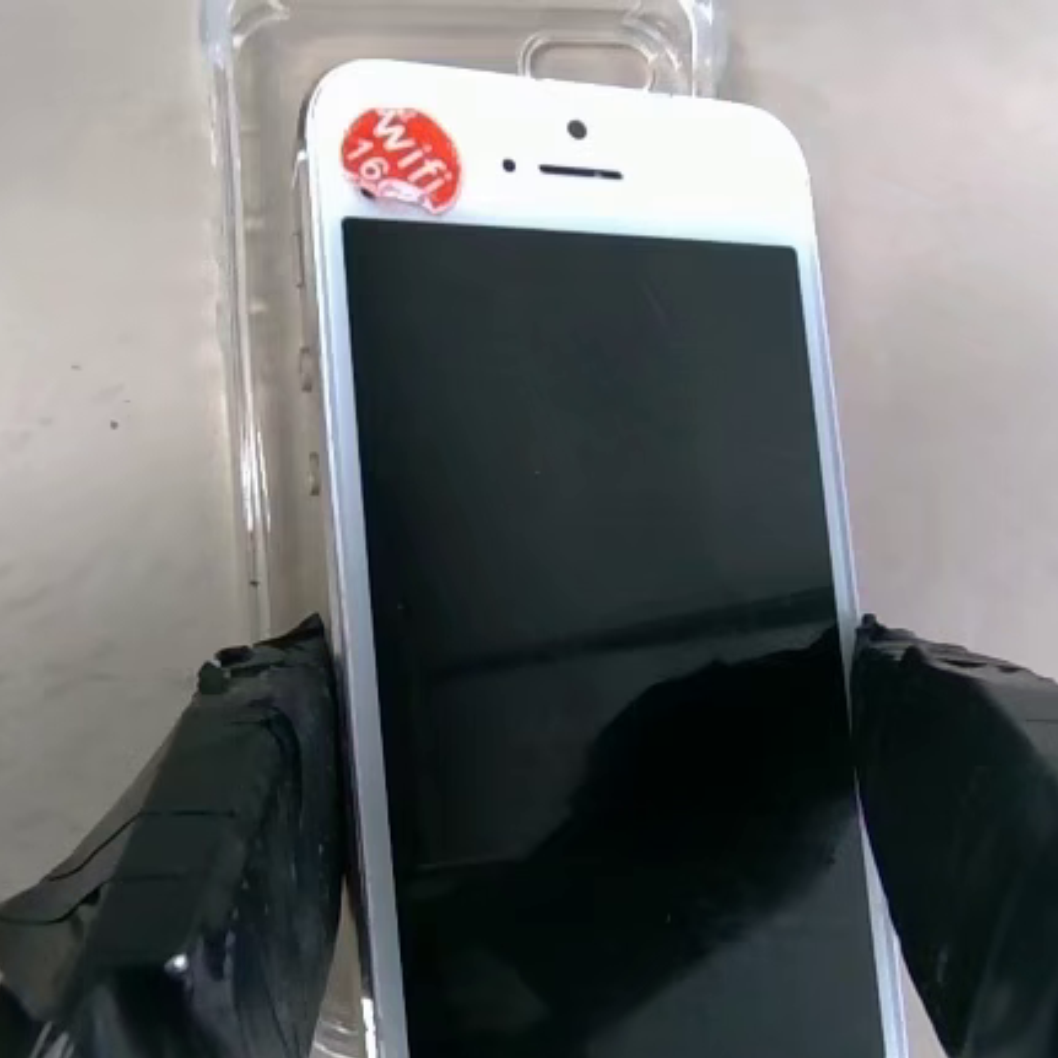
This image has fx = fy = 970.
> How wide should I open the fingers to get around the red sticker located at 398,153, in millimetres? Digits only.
11
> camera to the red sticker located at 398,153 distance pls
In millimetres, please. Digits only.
92
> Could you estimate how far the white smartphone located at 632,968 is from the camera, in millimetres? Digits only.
90
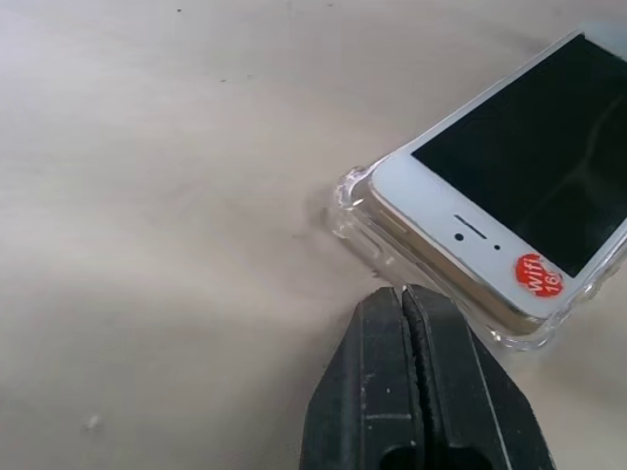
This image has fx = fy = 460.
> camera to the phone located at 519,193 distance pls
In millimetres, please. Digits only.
120
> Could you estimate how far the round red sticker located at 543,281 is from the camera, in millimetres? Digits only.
104
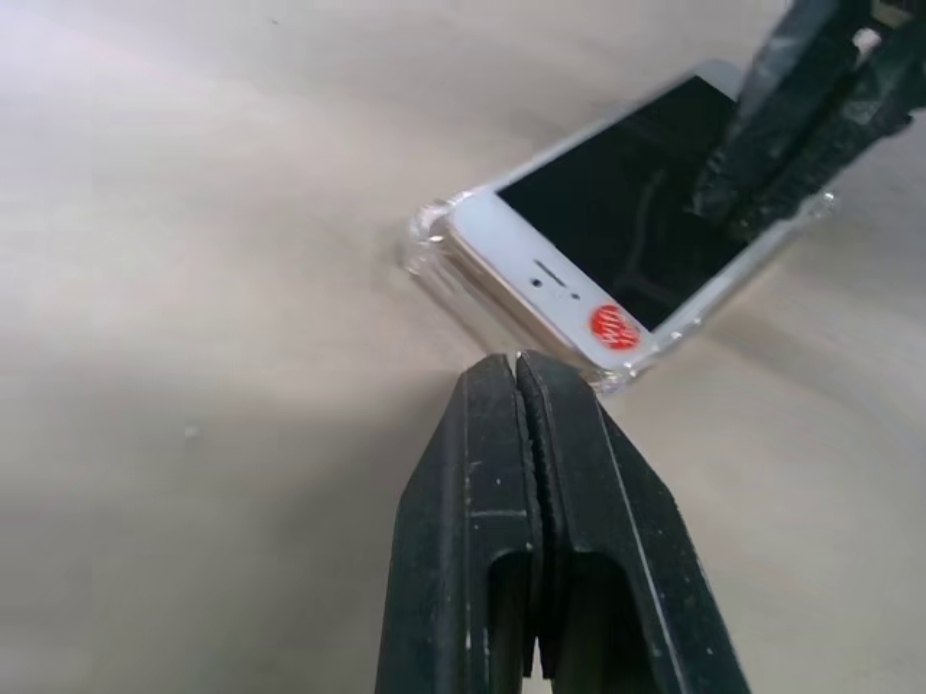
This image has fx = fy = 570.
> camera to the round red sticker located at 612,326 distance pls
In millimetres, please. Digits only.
118
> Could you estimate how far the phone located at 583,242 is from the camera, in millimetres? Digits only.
126
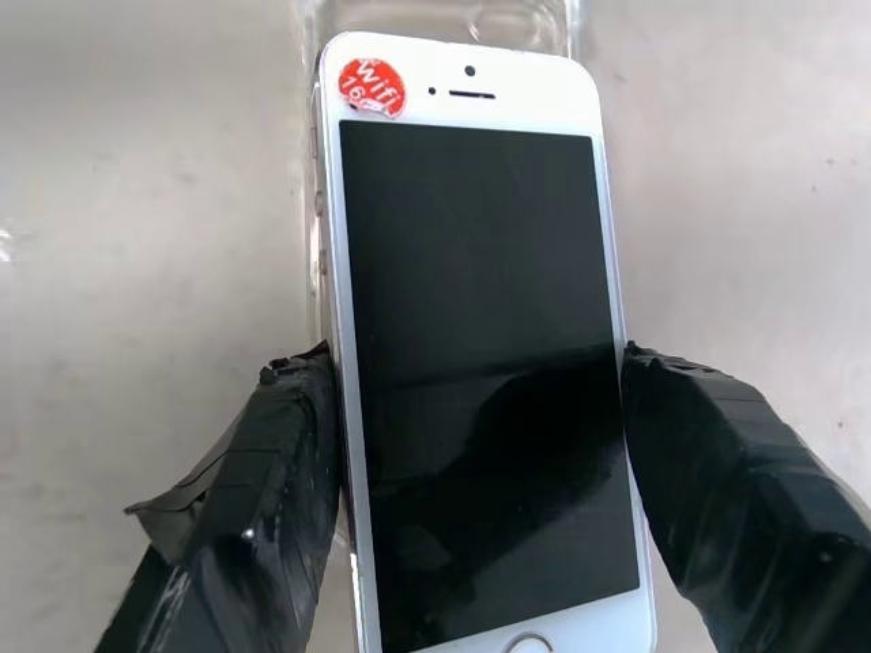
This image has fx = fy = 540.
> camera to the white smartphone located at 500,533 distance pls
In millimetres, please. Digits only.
90
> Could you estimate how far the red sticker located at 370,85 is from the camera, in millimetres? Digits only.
92
